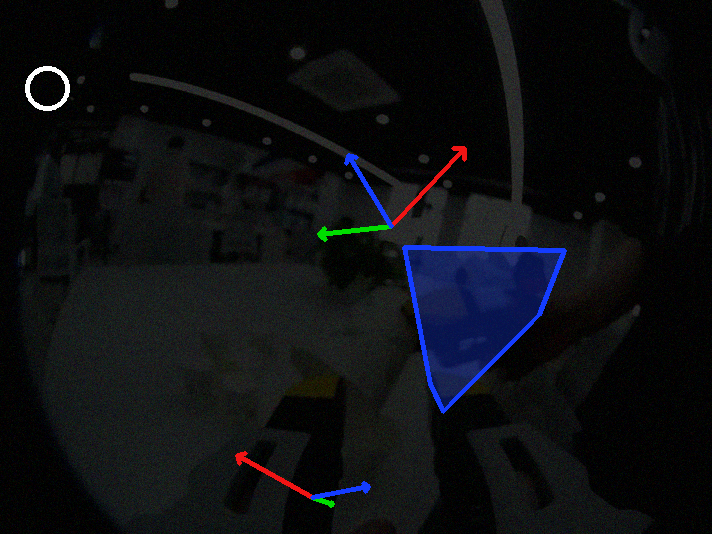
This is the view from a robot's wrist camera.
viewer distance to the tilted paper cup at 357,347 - 0.4 ft.
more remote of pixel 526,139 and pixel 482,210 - Pixel 482,210.
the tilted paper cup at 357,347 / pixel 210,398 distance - 1.0 ft.
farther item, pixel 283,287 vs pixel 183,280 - Pixel 283,287.
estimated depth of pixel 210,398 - 0.8 ft.
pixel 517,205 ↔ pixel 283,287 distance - 18.3 ft.
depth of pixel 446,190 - 18.3 ft.
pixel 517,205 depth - 15.7 ft.
